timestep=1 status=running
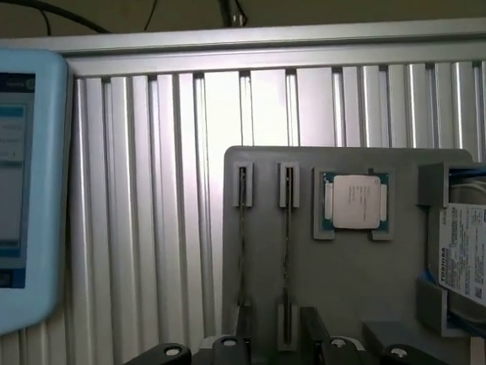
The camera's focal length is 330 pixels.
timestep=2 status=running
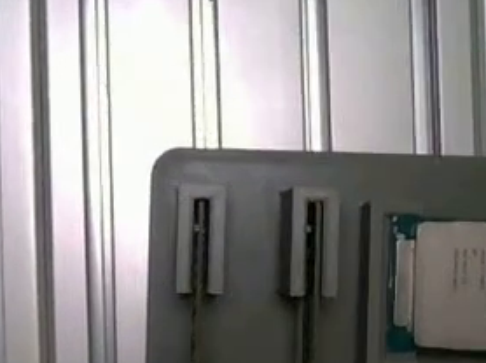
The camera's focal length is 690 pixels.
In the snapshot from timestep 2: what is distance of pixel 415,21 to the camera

~26.8 cm

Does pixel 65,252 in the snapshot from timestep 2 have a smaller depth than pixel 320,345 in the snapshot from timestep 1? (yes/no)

No

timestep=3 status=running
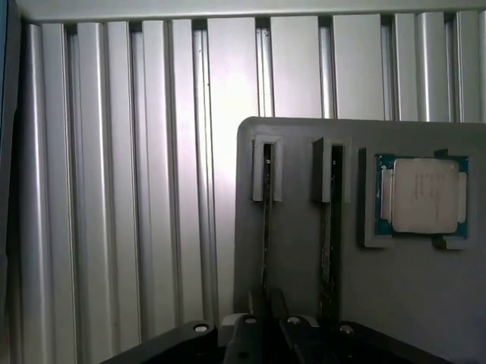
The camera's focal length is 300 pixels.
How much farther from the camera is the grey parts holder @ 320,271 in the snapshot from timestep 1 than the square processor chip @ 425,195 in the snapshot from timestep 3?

10.6 cm

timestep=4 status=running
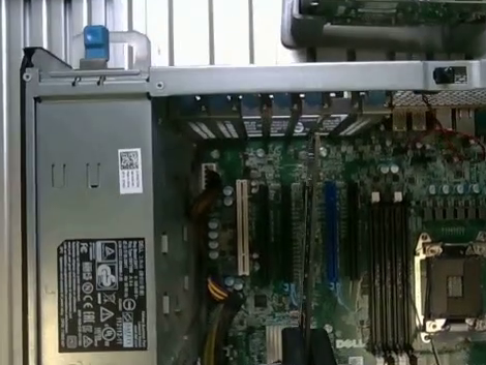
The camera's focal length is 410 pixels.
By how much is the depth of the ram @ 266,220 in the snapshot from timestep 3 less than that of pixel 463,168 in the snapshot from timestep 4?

19.9 cm

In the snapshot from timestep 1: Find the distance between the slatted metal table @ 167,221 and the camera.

~28.7 cm

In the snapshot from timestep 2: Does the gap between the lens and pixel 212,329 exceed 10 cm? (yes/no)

Yes

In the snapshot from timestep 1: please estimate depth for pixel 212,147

~28.7 cm

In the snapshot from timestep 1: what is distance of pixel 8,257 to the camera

~25.3 cm

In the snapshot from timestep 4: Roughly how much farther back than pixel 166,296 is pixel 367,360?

~10.8 cm

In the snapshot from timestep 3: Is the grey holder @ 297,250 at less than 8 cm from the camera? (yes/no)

No

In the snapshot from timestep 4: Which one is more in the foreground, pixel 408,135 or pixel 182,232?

Pixel 182,232

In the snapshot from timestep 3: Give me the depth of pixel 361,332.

~9.8 cm

